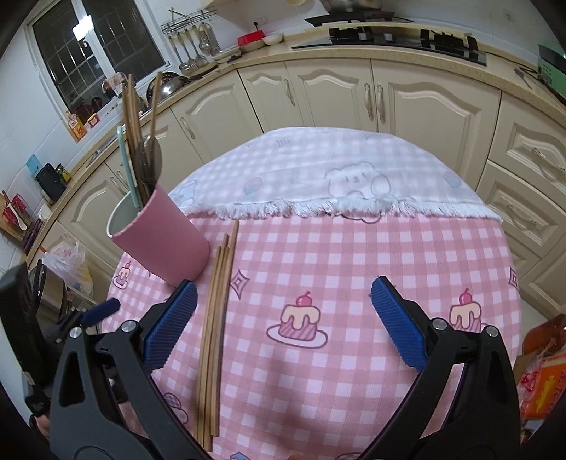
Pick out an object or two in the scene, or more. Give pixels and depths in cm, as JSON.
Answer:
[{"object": "counter", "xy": [348, 54], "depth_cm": 53.4}]

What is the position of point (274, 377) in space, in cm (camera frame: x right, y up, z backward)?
(-0.9, -13.6, -15.0)

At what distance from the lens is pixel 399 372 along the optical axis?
0.123 m

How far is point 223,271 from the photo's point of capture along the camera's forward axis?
0.233 m

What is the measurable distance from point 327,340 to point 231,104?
125.0 centimetres

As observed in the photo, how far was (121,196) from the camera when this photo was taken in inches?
35.48

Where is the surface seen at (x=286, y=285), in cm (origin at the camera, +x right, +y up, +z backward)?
(0.2, -6.6, -20.6)

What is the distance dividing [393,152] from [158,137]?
1.069 meters

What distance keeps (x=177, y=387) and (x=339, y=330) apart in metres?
0.179

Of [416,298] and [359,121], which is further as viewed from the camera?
[359,121]

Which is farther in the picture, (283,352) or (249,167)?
(249,167)

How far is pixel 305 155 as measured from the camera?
323 mm

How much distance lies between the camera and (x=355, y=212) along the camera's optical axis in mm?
231

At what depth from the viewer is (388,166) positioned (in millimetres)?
258

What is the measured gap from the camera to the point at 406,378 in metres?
0.117

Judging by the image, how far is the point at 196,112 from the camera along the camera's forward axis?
990mm

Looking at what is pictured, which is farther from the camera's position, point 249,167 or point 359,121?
point 359,121

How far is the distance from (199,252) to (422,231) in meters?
0.248
